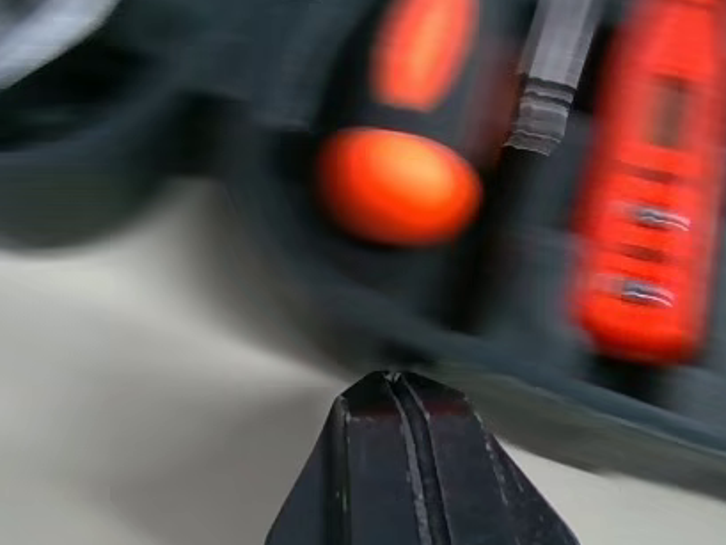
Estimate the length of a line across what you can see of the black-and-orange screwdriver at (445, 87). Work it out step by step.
Physical size ≈ 2.6 cm
Edge pixels: (365, 57), (512, 112)
Size in the image = √((512 - 365)² + (112 - 57)²) = 157 px
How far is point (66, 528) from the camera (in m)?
0.100
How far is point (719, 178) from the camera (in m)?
0.115
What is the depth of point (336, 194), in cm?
10.5
